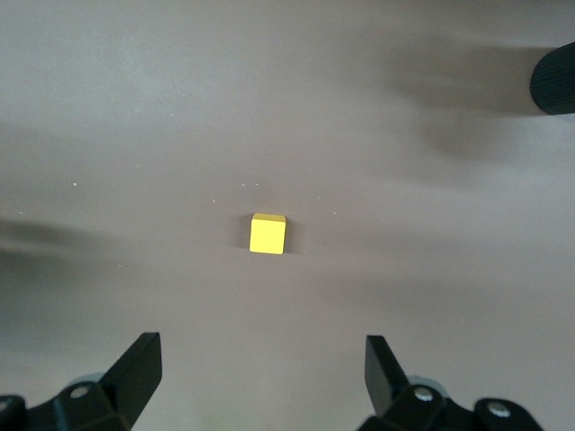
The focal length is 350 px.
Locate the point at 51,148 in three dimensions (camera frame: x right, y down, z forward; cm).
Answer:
(-36.6, -10.5, 54.0)

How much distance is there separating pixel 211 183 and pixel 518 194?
0.49 meters

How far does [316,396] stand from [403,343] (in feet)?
0.61

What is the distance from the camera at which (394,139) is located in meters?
0.54

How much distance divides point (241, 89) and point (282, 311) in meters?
0.37

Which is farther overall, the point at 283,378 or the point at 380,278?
the point at 283,378

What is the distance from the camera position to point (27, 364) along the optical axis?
620mm

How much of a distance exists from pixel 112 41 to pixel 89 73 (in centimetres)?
5.8

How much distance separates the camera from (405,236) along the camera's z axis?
0.57 meters

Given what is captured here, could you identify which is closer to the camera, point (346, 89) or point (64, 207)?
point (346, 89)

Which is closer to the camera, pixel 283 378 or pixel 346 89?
pixel 346 89

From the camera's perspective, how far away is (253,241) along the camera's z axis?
0.52 m

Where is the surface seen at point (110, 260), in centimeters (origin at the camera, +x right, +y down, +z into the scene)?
(-29.4, 7.4, 57.9)

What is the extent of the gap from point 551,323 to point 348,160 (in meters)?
0.46

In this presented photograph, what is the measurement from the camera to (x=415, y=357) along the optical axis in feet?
2.02

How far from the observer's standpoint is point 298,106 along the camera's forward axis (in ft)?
1.73

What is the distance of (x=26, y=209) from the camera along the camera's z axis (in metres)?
0.56

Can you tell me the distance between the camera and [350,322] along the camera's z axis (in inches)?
23.68

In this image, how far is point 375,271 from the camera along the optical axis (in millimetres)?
582

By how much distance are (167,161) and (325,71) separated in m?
0.28

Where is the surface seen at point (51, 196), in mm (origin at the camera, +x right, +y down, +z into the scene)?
(-377, -31, 556)
